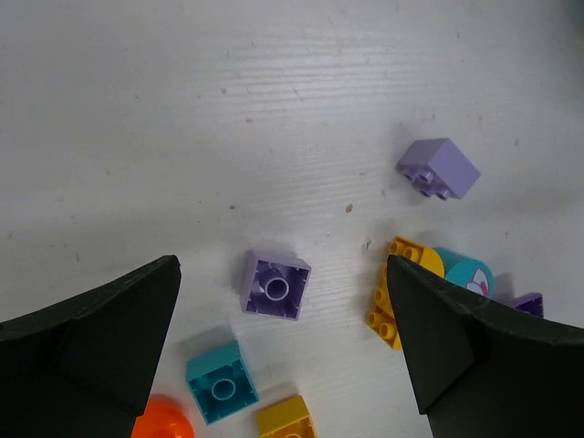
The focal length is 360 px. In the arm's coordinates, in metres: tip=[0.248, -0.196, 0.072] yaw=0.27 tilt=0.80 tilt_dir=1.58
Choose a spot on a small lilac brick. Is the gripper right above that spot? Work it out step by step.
Small lilac brick: at (275, 278)
Spot straight below the gripper: (258, 239)
Error right in the picture ≈ 0.005 m
Error up in the picture ≈ -0.019 m
Picture right, in the arm's axes = (cos(yaw), sin(yaw)) = (cos(0.27), sin(0.27)) = (0.964, 0.267)
Picture up, in the arm's axes = (-sin(yaw), cos(yaw)) = (-0.267, 0.964)
Move = error right × picture right + error up × picture up = 0.005 × (0.964, 0.267) + (-0.019) × (-0.267, 0.964) = (0.010, -0.017) m
New position = tip + move = (0.248, -0.196) + (0.010, -0.017) = (0.258, -0.213) m
Length of the move = √(0.010² + (-0.017)²) = 0.01972 m
Lined up (within 0.02 m)? 0.01972 < 0.02, so yes
